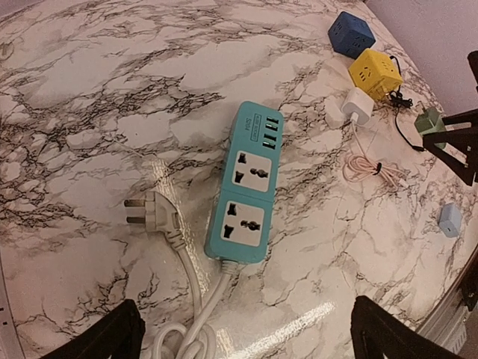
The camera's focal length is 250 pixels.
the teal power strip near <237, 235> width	4.8cm.
